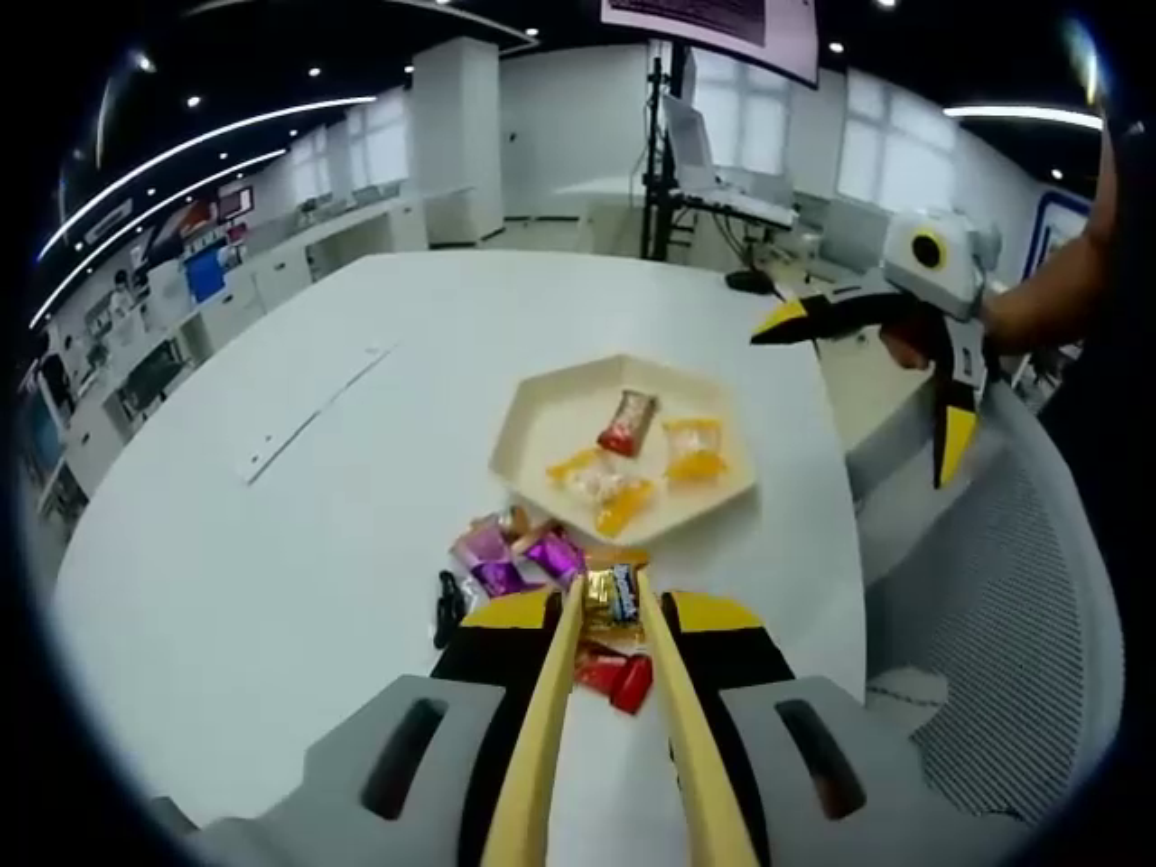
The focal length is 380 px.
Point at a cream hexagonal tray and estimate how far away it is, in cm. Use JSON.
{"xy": [560, 410], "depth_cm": 36.4}
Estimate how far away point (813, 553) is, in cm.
25.0
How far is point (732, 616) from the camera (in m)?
0.09
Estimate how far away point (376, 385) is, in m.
0.40
